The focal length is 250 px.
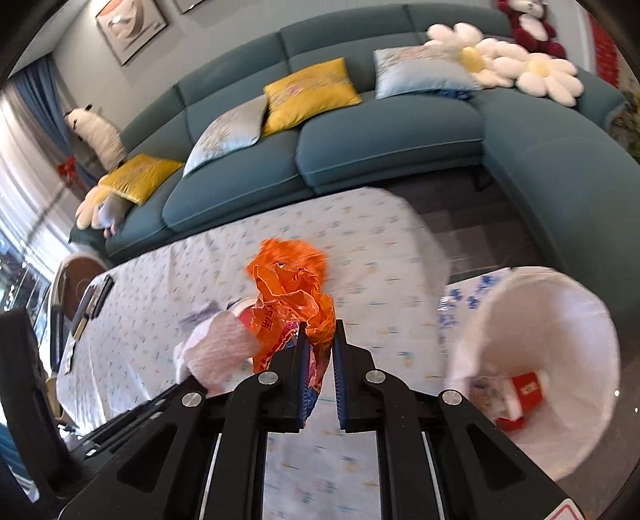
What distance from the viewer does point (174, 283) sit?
48.7cm

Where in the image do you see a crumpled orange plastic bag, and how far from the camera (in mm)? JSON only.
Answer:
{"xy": [296, 296], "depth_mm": 137}

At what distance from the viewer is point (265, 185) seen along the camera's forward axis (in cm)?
87.2

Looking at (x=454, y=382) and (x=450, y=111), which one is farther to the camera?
(x=450, y=111)

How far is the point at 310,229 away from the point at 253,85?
3.885ft

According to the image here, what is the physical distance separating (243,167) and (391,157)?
1.804 feet

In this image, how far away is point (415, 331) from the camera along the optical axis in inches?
10.60

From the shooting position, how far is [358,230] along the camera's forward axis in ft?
1.299

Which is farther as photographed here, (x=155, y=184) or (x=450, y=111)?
(x=155, y=184)

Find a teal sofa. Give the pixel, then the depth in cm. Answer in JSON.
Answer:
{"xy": [380, 144], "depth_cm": 74.4}

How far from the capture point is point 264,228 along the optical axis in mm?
484

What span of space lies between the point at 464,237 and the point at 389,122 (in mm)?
500

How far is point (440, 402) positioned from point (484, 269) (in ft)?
2.771

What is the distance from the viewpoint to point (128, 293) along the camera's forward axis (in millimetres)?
549

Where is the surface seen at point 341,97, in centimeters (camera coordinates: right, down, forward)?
(7.7, -68.5, 81.5)

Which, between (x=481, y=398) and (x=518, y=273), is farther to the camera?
(x=481, y=398)

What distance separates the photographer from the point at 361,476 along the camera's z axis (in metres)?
0.190

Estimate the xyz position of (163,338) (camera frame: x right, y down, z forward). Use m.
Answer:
(-0.310, 0.136, 0.399)

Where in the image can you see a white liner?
(540, 360)

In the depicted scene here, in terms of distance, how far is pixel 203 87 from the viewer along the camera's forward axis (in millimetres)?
1076
